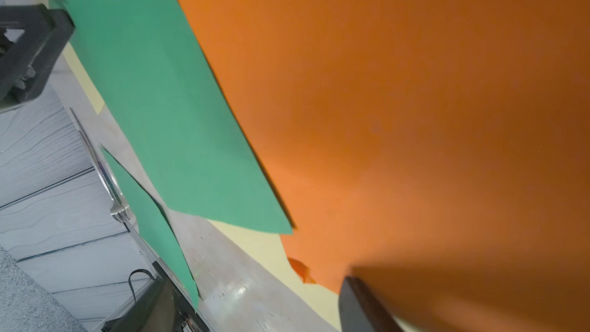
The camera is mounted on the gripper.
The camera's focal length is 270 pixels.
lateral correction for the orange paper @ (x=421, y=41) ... right
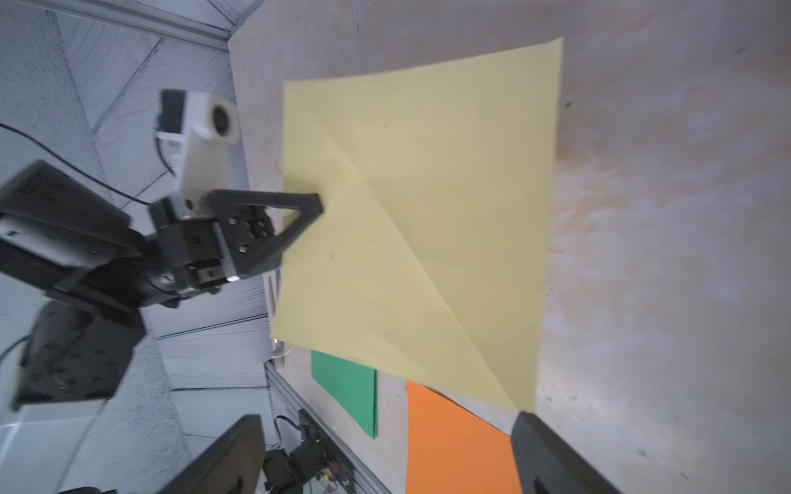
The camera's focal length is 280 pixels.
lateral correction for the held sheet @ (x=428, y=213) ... right
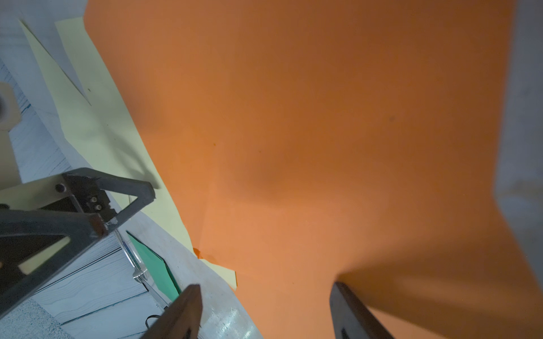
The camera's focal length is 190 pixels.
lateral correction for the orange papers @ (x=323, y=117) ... right
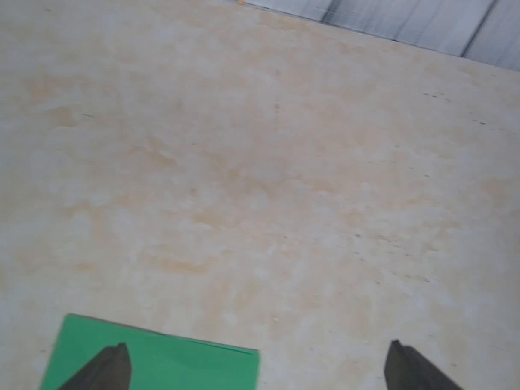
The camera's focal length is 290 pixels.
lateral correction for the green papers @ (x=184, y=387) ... left
